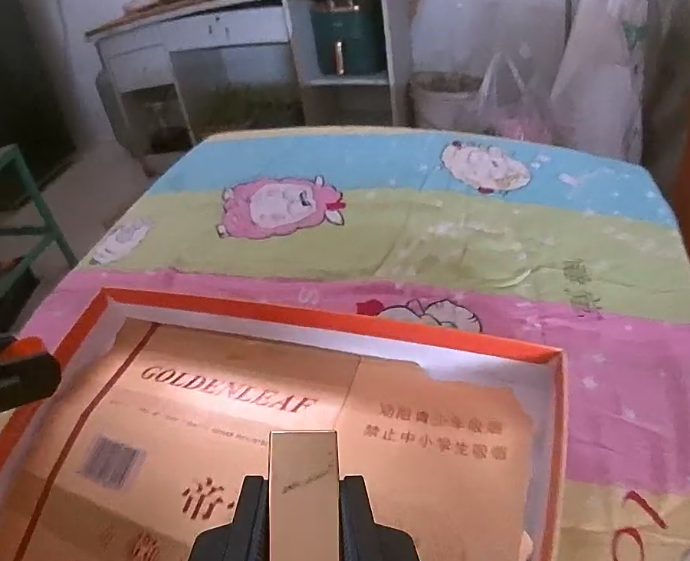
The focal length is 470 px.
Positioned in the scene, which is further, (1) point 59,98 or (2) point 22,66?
(1) point 59,98

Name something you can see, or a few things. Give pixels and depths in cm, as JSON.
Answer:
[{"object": "shiny gold rectangular bar", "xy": [303, 533], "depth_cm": 9.8}]

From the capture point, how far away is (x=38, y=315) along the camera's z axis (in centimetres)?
34.8

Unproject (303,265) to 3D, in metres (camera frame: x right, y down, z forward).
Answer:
(-0.030, -0.012, 0.351)

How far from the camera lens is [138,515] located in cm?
20.5

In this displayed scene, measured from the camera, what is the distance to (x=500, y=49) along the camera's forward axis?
1666 mm

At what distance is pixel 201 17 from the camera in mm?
1440

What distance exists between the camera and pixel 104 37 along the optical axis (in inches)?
61.82

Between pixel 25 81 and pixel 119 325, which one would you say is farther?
pixel 25 81

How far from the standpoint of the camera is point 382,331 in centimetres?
25.7

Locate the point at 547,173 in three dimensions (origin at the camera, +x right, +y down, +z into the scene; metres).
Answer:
(0.199, -0.113, 0.435)

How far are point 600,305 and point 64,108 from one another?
2.977 meters

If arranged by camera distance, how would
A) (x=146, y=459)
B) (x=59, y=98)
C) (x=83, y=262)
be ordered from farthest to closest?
(x=59, y=98) > (x=83, y=262) > (x=146, y=459)

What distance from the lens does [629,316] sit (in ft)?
0.939

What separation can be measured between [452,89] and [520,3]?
0.482 m

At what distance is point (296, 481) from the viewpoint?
10.8 cm

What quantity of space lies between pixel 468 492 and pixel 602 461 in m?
0.079
